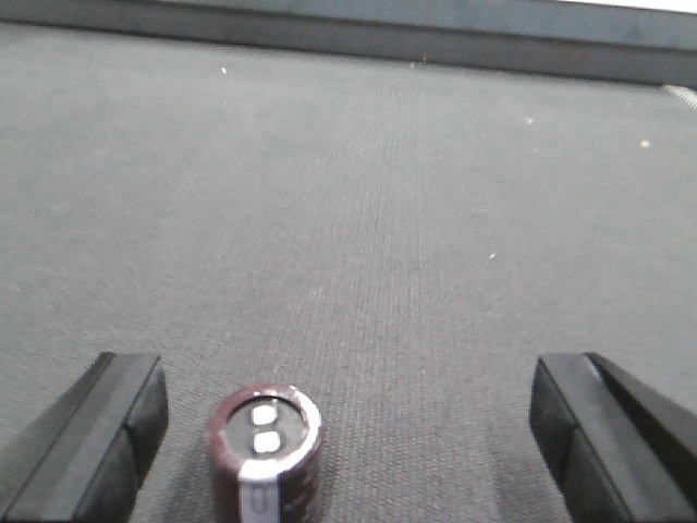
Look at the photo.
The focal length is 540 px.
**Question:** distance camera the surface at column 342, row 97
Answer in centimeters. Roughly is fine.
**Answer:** 47 cm or so.

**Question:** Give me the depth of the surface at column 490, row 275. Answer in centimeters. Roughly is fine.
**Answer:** Looks like 27 cm.

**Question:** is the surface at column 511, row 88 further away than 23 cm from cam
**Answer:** yes

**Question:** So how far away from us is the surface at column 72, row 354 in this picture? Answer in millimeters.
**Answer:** Estimated at 195 mm.

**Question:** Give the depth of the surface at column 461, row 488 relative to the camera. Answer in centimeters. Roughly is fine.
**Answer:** Close to 17 cm.

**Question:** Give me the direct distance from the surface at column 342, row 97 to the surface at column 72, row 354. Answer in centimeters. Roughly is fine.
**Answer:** About 34 cm apart.

